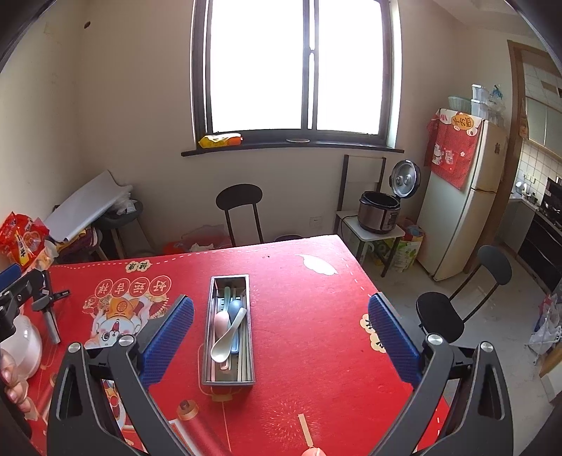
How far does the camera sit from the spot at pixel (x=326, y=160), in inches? About 54 in
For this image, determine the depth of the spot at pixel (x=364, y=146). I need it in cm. About 134 cm
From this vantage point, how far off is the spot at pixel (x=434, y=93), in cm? About 114 cm
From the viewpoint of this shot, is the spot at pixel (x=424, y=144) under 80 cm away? No
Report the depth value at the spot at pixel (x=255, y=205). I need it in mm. About 1149 mm
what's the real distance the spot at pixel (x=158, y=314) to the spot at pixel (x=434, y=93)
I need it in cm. About 221 cm
